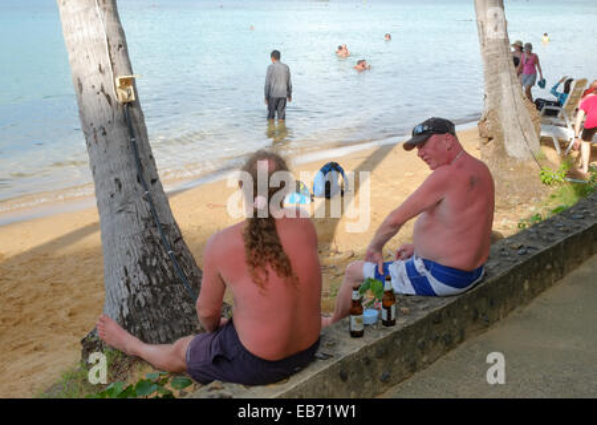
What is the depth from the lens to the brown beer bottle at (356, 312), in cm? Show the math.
Opposite edges: (356, 287), (357, 337)
Real span across the line of sight ≈ 25.5 cm
Apparent span = √((357 - 356)² + (337 - 287)²) = 50 px
Focal length ≈ 620 px
Distance from the camera = focal length · real span / apparent span = 620 · 25.5 / 50 = 316.2 cm
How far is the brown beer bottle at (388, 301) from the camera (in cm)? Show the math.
Opposite edges: (388, 275), (388, 326)
Real span across the line of sight ≈ 26.8 cm
Apparent span = 326 - 275 = 51 px
Distance from the camera = focal length · real span / apparent span = 620 · 26.8 / 51 = 325.8 cm
